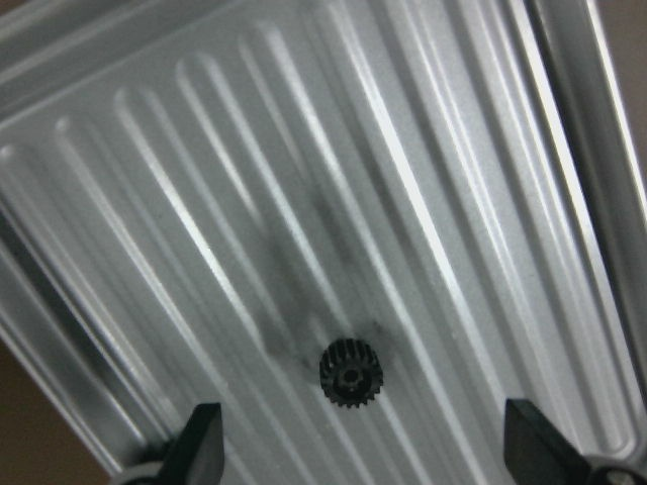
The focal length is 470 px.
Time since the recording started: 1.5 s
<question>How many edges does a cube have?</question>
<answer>12 edges</answer>
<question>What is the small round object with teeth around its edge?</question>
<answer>It is a gear.</answer>
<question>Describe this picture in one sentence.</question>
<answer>A small toothed gear rests on a ridged metal tray, with the dark tips of a gripper visible at the bottom edge.</answer>
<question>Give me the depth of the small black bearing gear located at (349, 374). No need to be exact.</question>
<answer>166 mm</answer>
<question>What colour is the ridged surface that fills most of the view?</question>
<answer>Silver-grey</answer>
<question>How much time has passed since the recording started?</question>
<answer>1.5 seconds</answer>
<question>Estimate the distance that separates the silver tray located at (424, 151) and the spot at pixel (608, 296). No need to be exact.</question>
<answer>91 mm</answer>
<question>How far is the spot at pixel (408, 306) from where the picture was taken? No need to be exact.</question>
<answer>168 mm</answer>
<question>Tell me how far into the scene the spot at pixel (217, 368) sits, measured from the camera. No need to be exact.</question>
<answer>168 mm</answer>
